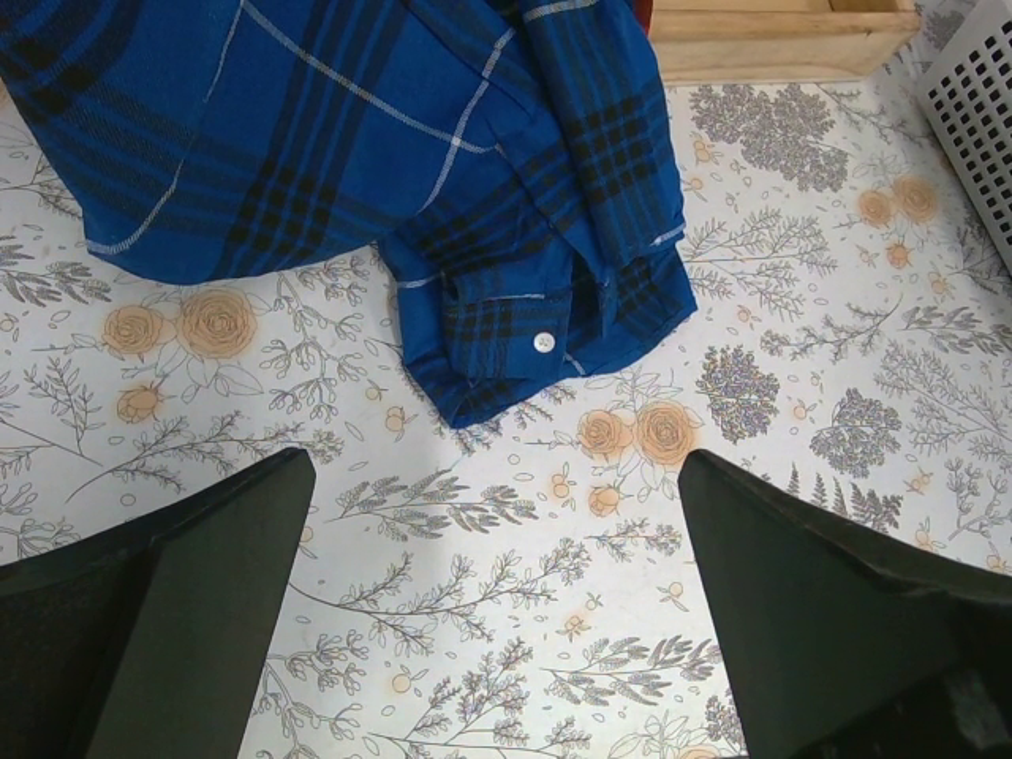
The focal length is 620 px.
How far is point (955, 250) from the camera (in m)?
0.460
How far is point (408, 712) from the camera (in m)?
0.306
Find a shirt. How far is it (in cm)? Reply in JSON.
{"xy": [230, 138], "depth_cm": 21.3}
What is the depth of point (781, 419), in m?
0.392
